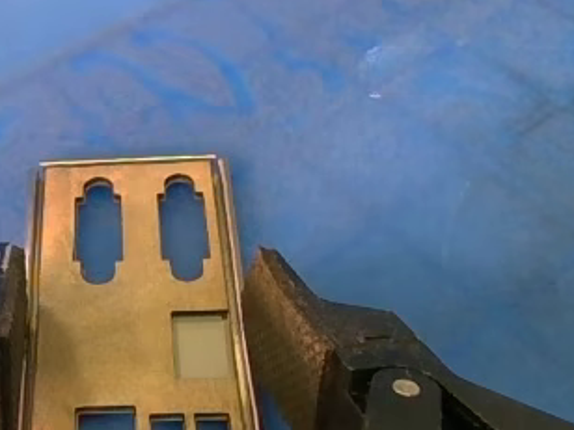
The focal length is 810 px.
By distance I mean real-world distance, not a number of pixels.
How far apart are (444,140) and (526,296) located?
5.2 centimetres

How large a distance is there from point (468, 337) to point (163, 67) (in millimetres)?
119

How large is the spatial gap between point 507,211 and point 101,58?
0.401 feet

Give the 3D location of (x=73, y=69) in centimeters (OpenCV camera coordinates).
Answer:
(-6.4, -4.4, 24.0)

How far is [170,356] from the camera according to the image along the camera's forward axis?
17.4cm

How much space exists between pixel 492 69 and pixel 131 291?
0.128 m

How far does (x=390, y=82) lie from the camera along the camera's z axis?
0.804 ft

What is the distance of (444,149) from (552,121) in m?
0.031

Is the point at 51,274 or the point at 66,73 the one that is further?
the point at 66,73

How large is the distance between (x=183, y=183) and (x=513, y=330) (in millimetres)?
84

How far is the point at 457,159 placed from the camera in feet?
0.737

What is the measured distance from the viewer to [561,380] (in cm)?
18.1

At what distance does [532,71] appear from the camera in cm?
25.1

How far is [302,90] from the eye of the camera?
24.1 centimetres

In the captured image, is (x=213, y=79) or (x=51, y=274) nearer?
(x=51, y=274)

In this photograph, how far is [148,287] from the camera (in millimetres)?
187

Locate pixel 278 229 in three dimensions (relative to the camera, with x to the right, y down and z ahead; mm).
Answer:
(-3, 4, 203)

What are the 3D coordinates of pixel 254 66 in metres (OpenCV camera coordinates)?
(-0.011, -0.044, 0.248)

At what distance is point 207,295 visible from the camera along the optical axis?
7.34 inches

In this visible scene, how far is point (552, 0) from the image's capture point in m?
0.276
